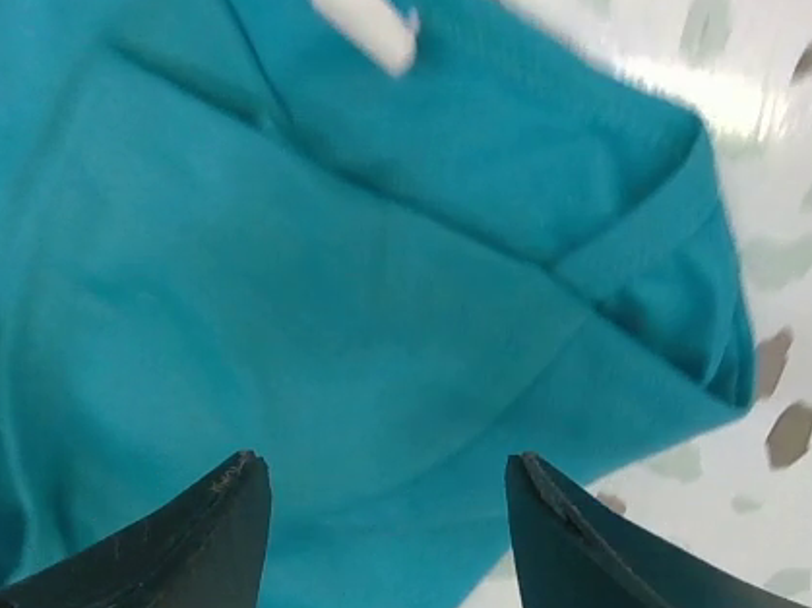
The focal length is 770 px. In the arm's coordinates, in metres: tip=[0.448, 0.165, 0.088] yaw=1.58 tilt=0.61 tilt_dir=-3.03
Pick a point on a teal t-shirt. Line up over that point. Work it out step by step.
Teal t-shirt: pixel (107, 229)
Going straight down, the gripper lands at: (403, 378)
Error right in the picture ≈ -0.079 m
Error up in the picture ≈ 0.041 m
Picture right, in the arm's axes = (cos(yaw), sin(yaw)) = (cos(1.58), sin(1.58)) = (-0.009, 1.000)
Picture up, in the arm's axes = (-sin(yaw), cos(yaw)) = (-1.000, -0.009)
Move = error right * picture right + error up * picture up = -0.079 * (-0.009, 1.000) + 0.041 * (-1.000, -0.009) = (-0.040, -0.079) m
Goal = tip + move = (0.448, 0.165) + (-0.040, -0.079) = (0.408, 0.086) m
Length of the move = sqrt((-0.040)^2 + (-0.079)^2) = 0.089 m
Lined up to begin with (within 0.02 m)? 0.089 >= 0.02, so no
